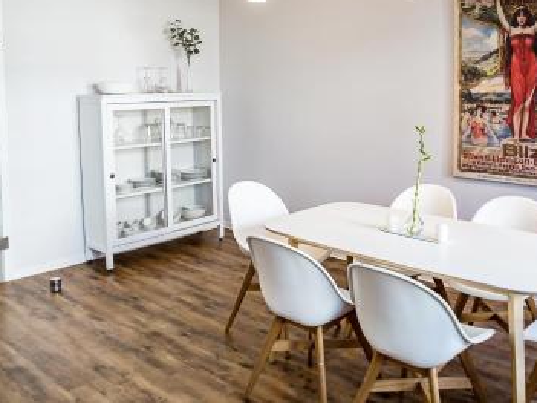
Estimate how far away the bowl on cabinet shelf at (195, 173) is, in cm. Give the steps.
Edge pixels: (178, 175), (207, 172)
Real span ≈ 24.8 cm
Apparent span = sqrt((207 - 178)^2 + (175 - 172)^2) = 29 px
Focal length ≈ 590 px
Depth = focal length * real span / apparent span = 590 * 24.8 / 29 = 504.6 cm
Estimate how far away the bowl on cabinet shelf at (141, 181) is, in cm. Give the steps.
Edge pixels: (128, 182), (157, 179)
Real span ≈ 23.7 cm
Apparent span = sqrt((157 - 128)^2 + (182 - 179)^2) = 29 px
Depth = focal length * real span / apparent span = 590 * 23.7 / 29 = 482.2 cm
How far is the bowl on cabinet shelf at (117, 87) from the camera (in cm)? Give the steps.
Edge pixels: (93, 87), (136, 87)
Real span ≈ 32.0 cm
Apparent span = 136 - 93 = 43 px
Depth = focal length * real span / apparent span = 590 * 32.0 / 43 = 439.1 cm
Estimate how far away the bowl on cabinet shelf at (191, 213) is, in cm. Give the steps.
Edge pixels: (180, 213), (205, 211)
Real span ≈ 21.5 cm
Apparent span = sqrt((205 - 180)^2 + (213 - 211)^2) = 25 px
Depth = focal length * real span / apparent span = 590 * 21.5 / 25 = 507.4 cm
